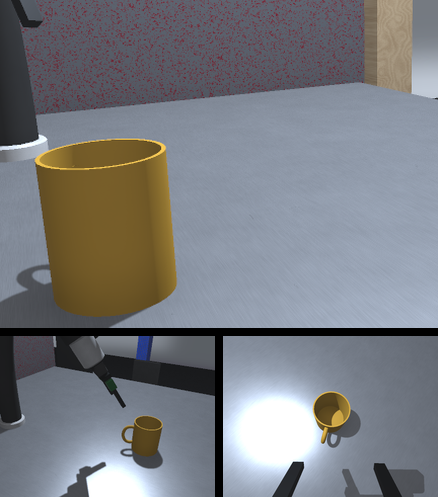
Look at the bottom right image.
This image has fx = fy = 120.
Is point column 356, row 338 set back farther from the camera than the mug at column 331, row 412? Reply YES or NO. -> YES.
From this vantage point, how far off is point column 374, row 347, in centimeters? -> Estimated at 44.9 cm.
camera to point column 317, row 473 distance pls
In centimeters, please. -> It's 32.8 cm away.
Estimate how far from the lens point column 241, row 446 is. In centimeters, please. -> Maybe 34.3 cm.
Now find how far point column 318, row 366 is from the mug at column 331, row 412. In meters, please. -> 0.173 m
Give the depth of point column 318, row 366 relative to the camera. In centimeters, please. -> 41.6 cm.
